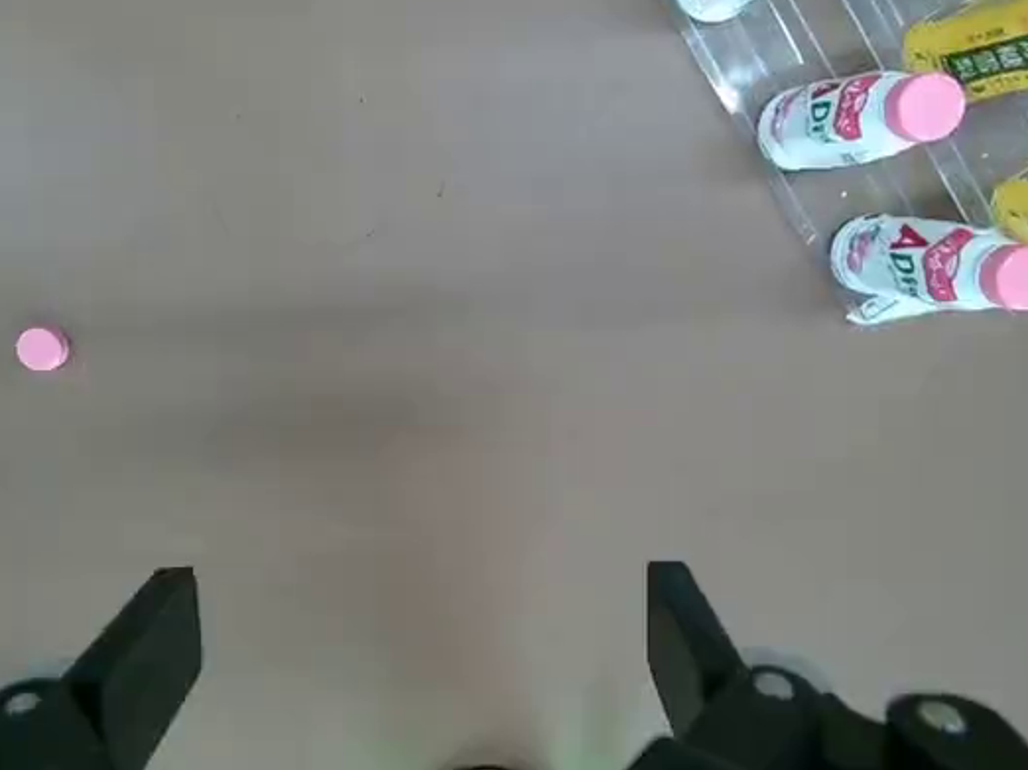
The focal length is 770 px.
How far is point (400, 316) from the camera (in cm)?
66.5
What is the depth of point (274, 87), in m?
0.636
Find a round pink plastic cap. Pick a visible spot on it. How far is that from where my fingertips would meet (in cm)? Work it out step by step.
Where the fingertips would meet: pixel (429, 570), depth ≈ 15.6 cm
Round pink plastic cap: pixel (42, 347), depth ≈ 65.9 cm
Ahead = object depth - fingertip depth = 65.9 - 15.6 = 50.3 cm
Right of the fingertips ≈ -36.4 cm
Down from the fingertips ≈ -1.6 cm
Total distance = √(ahead² + right² + down²) = √(50.3² + (-36.4)² + (-1.6)²) = 62.1 cm
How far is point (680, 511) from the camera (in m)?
0.691
